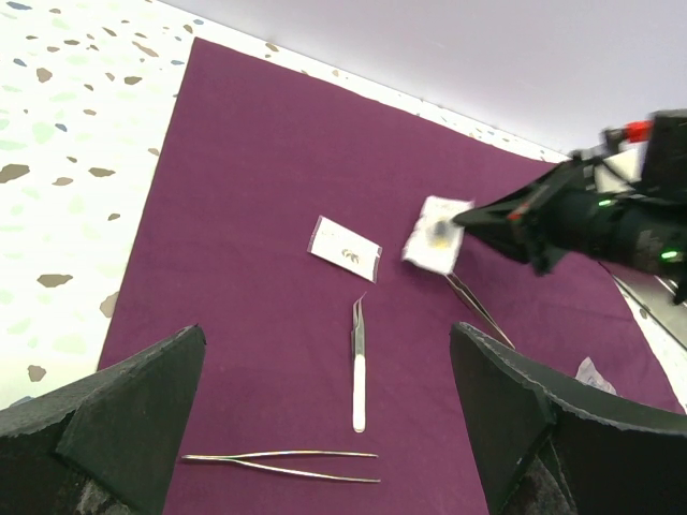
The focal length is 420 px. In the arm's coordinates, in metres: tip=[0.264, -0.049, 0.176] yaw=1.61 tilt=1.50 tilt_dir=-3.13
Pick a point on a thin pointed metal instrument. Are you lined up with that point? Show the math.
Thin pointed metal instrument: pixel (239, 458)
Spot straight below the gripper: (232, 442)
Error right in the picture ≈ 0.007 m
Error up in the picture ≈ -0.009 m
Picture right, in the arm's axes = (cos(yaw), sin(yaw)) = (cos(1.61), sin(1.61)) = (-0.039, 0.999)
Picture up, in the arm's axes = (-sin(yaw), cos(yaw)) = (-0.999, -0.039)
Move = error right × picture right + error up × picture up = 0.007 × (-0.039, 0.999) + (-0.009) × (-0.999, -0.039) = (0.009, 0.007) m
Target = tip + move = (0.264, -0.049) + (0.009, 0.007) = (0.273, -0.042) m
Length of the move = √(0.009² + 0.007²) = 0.011 m
Lined up (within 0.02 m)? 0.011 < 0.02, so yes
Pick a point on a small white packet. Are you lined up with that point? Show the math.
Small white packet: pixel (433, 252)
Spot straight below the gripper: (232, 442)
Error right in the picture ≈ 0.167 m
Error up in the picture ≈ 0.194 m
Picture right, in the arm's axes = (cos(yaw), sin(yaw)) = (cos(1.61), sin(1.61)) = (-0.039, 0.999)
Picture up, in the arm's axes = (-sin(yaw), cos(yaw)) = (-0.999, -0.039)
Move = error right × picture right + error up × picture up = 0.167 × (-0.039, 0.999) + 0.194 × (-0.999, -0.039) = (-0.200, 0.159) m
Target = tip + move = (0.264, -0.049) + (-0.200, 0.159) = (0.064, 0.110) m
Length of the move = √((-0.200)² + 0.159²) = 0.256 m
Lined up (within 0.02 m)? 0.256 ≥ 0.02, so no
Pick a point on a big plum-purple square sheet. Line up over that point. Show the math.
Big plum-purple square sheet: pixel (273, 149)
Spot straight below the gripper: (232, 442)
Error right in the picture ≈ -0.004 m
Error up in the picture ≈ 0.295 m
Picture right, in the arm's axes = (cos(yaw), sin(yaw)) = (cos(1.61), sin(1.61)) = (-0.039, 0.999)
Picture up, in the arm's axes = (-sin(yaw), cos(yaw)) = (-0.999, -0.039)
Move = error right × picture right + error up × picture up = -0.004 × (-0.039, 0.999) + 0.295 × (-0.999, -0.039) = (-0.295, -0.016) m
Target = tip + move = (0.264, -0.049) + (-0.295, -0.016) = (-0.031, -0.065) m
Length of the move = √((-0.295)² + (-0.016)²) = 0.295 m
Lined up before the move (within 0.02 m)? 0.295 ≥ 0.02, so no
